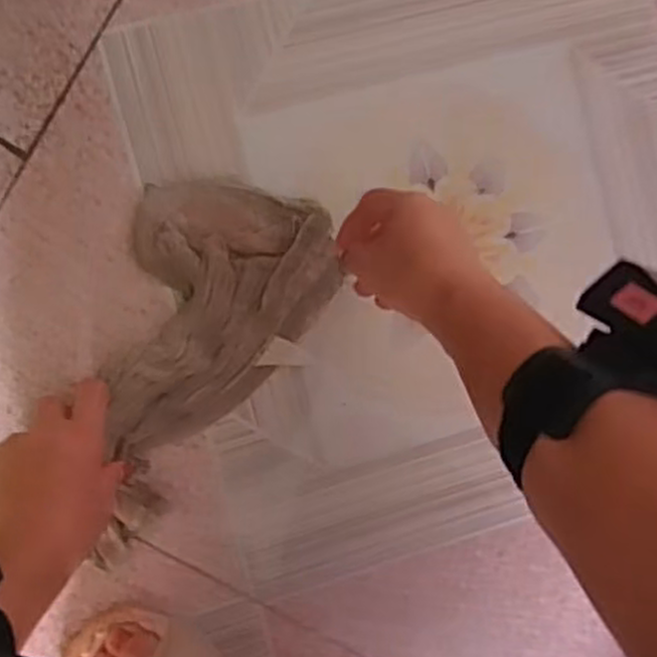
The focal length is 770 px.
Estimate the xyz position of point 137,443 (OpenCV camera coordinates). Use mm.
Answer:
(-136, 82, 529)

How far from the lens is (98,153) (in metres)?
0.532

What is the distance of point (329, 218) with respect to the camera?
0.570 meters

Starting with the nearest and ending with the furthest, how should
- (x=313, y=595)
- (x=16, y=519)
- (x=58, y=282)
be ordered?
1. (x=16, y=519)
2. (x=58, y=282)
3. (x=313, y=595)

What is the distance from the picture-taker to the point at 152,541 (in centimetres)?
53.7

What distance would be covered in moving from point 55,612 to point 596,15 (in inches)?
24.35

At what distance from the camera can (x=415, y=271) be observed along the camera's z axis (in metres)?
0.417

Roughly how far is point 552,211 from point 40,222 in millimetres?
395

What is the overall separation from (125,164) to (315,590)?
344mm

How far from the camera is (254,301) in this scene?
0.556m

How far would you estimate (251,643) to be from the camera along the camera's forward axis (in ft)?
1.830

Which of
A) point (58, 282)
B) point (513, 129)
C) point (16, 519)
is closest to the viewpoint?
point (16, 519)

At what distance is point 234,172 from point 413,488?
0.896 ft

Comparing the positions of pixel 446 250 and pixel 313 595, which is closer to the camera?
pixel 446 250

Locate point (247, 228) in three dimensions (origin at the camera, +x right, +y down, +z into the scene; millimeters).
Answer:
(-60, -71, 549)

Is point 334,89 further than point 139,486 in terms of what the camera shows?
Yes

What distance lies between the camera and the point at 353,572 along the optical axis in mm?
590

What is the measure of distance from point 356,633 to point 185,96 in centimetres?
41.9

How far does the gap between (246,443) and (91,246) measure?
18.3 centimetres

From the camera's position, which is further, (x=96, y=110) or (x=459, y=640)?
(x=459, y=640)

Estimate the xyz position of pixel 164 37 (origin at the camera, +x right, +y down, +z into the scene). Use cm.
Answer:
(-12.0, -20.9, 55.1)

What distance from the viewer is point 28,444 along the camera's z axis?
44.3 centimetres

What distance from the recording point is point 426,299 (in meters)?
0.413
